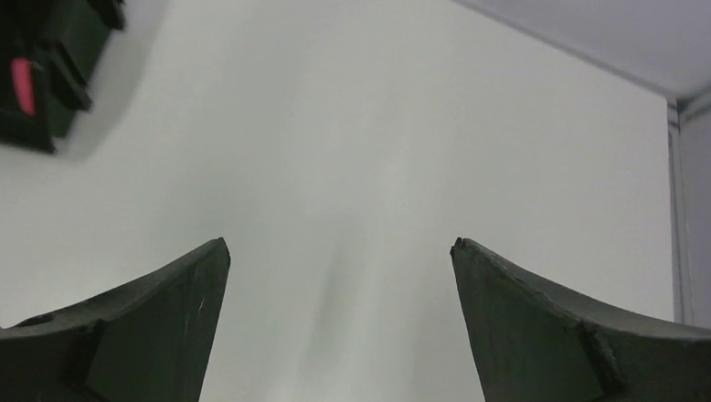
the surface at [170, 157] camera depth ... 13 in
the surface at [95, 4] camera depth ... 12 in
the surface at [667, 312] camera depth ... 16 in
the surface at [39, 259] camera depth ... 11 in
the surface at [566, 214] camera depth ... 16 in
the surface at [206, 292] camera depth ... 5 in
